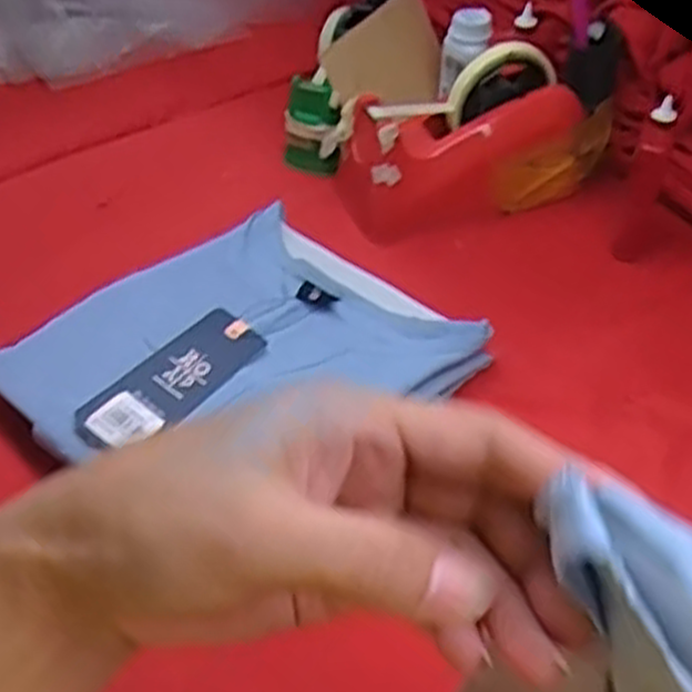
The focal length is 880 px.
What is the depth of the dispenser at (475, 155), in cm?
69.1
